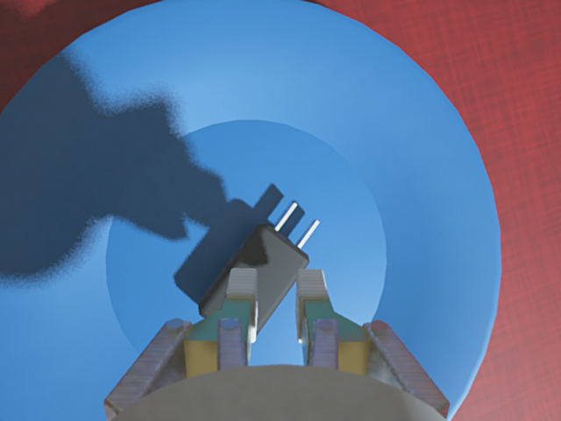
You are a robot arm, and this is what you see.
**Question:** is the charger near x=269, y=265 closer than 99 millimeters to the camera
(Y/N)
**Answer:** N

**Question:** Work out how much farther the point at x=539, y=178 lies from the camera than the plate near x=217, y=159 does. A rough figure will do.
**Answer:** 36 millimeters

**Question:** Tell me how far into the scene the point at x=493, y=263 sits, measured from the camera. A rough figure will do.
**Answer:** 184 millimeters

**Question:** How far into the scene is the point at x=320, y=0, counting from the camera? A rough figure will do.
**Answer:** 192 millimeters

**Question:** the depth at the point at x=25, y=217? A rough figure will do.
**Answer:** 154 millimeters

